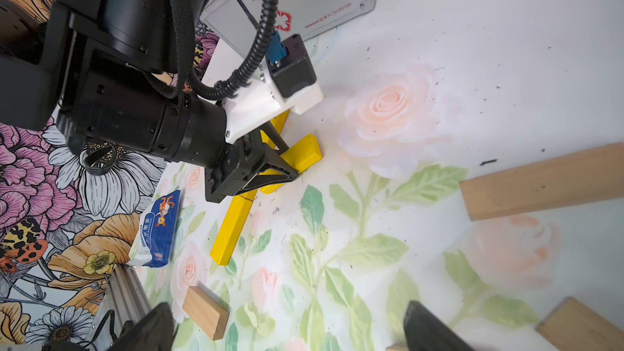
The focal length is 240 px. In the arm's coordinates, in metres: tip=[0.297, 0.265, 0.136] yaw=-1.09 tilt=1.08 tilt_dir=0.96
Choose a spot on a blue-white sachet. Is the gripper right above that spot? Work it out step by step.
Blue-white sachet: at (156, 232)
Spot straight below the gripper: (398, 304)
Gap right in the image ≈ -0.417 m
Gap up in the image ≈ 0.104 m
Image right, in the arm's axes = (cos(yaw), sin(yaw)) = (cos(-1.09), sin(-1.09)) = (0.462, -0.887)
Image up, in the arm's axes = (-sin(yaw), cos(yaw)) = (0.887, 0.462)
Move = gap right * image right + gap up * image up = -0.417 * (0.462, -0.887) + 0.104 * (0.887, 0.462) = (-0.100, 0.418) m
Goal = tip + move = (0.297, 0.265) + (-0.100, 0.418) = (0.197, 0.683) m
Length of the move = sqrt((-0.100)^2 + 0.418^2) = 0.430 m
Lined up (within 0.02 m)? 0.430 >= 0.02, so no
